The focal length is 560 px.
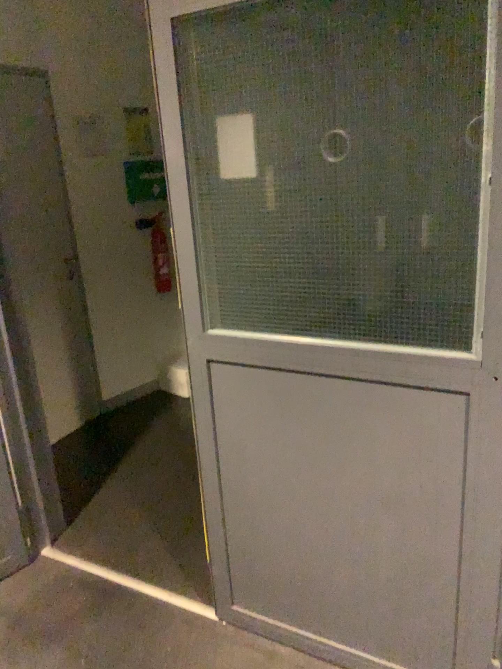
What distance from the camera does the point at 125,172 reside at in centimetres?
354

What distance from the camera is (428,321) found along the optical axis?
1289 mm

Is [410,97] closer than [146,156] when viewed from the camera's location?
Yes

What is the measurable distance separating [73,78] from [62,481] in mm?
2185

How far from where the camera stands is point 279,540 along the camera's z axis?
1.66m

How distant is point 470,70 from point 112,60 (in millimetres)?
2777

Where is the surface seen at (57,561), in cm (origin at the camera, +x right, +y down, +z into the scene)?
(-78, 95, 225)

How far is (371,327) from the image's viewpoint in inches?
53.5

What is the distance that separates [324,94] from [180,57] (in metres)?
0.39

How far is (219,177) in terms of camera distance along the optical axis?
56.3 inches

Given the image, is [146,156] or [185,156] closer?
[185,156]

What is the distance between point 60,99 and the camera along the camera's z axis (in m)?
3.09

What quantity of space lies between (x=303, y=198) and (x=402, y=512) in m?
0.83

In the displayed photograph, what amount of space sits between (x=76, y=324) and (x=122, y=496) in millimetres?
1167

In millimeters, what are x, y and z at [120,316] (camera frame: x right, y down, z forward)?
(-849, -72, 3660)

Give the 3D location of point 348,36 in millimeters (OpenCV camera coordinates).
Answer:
(208, -619, 1190)

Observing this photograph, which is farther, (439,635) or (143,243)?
(143,243)

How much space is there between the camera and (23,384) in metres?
2.19

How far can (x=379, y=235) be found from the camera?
128cm

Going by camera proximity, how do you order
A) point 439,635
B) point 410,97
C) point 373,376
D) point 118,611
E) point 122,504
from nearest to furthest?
point 410,97, point 373,376, point 439,635, point 118,611, point 122,504

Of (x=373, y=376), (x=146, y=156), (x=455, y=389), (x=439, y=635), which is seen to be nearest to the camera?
(x=455, y=389)

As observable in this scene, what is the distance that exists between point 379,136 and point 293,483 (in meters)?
0.94

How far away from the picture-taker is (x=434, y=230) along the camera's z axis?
1222 millimetres
